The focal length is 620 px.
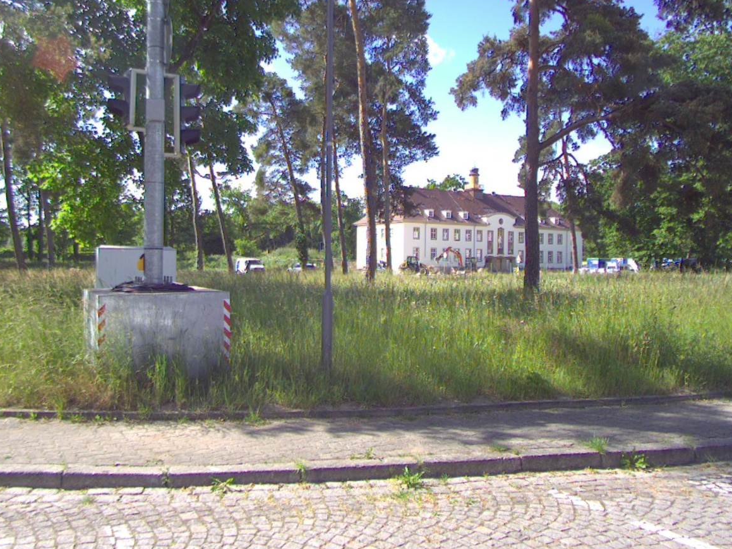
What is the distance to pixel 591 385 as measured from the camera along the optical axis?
7335 millimetres

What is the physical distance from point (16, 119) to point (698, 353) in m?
10.2

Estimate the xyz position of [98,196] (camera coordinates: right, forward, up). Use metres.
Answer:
(-8.28, 18.33, 2.30)

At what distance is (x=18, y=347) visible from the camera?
6098 millimetres

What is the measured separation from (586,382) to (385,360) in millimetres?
2275

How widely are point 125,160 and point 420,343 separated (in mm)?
12781

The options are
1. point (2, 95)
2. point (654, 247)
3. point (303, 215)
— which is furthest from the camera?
point (654, 247)

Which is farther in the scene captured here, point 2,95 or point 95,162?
point 95,162

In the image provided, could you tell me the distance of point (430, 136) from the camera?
57150mm

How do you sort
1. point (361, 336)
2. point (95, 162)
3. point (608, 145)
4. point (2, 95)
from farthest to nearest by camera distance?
point (608, 145), point (95, 162), point (2, 95), point (361, 336)

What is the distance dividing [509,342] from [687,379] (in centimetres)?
199

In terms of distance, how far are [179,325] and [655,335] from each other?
5.82 meters

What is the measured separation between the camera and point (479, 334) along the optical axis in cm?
818

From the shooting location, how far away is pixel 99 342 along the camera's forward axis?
5921 millimetres

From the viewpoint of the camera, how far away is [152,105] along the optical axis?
668 cm

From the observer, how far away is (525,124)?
19.7 m

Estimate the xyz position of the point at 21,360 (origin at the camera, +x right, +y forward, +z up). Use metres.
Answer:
(-3.53, 6.02, -0.85)

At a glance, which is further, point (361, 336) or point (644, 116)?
point (644, 116)

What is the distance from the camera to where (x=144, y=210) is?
6.73 m

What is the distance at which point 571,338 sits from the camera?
26.6 ft

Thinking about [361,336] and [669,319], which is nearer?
[361,336]

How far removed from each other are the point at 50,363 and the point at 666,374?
267 inches

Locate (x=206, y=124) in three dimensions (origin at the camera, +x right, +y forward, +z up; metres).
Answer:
(-5.21, 19.67, 4.68)
